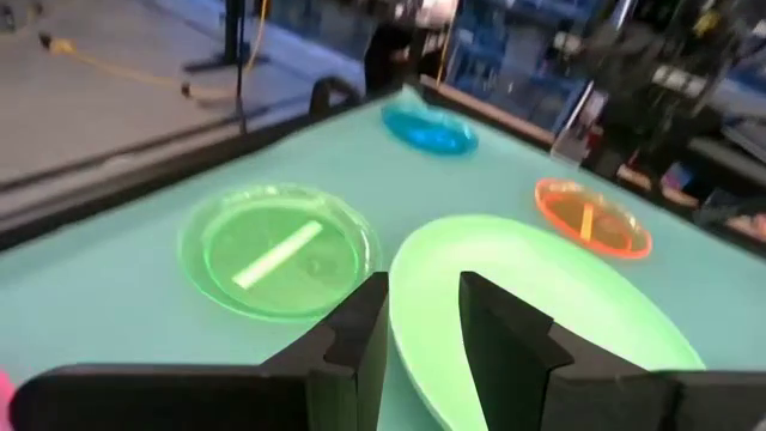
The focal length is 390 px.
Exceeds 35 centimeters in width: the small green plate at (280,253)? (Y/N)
N

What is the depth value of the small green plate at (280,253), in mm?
around 326 millimeters

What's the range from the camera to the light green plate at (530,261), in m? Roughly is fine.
around 0.38 meters

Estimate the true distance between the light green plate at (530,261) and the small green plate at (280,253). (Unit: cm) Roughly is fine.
around 23 centimeters

